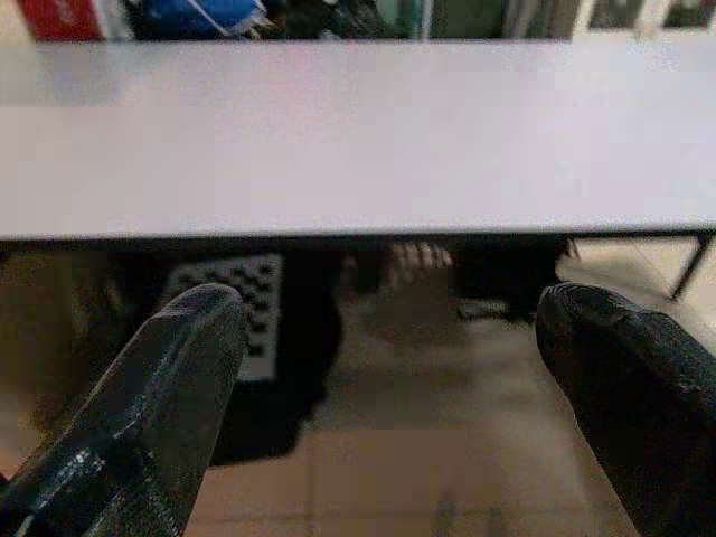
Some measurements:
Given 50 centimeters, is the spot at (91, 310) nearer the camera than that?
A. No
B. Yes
A

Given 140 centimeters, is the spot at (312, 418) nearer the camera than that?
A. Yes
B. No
A

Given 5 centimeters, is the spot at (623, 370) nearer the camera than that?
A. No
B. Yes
A

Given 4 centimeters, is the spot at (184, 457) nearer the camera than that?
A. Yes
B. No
B

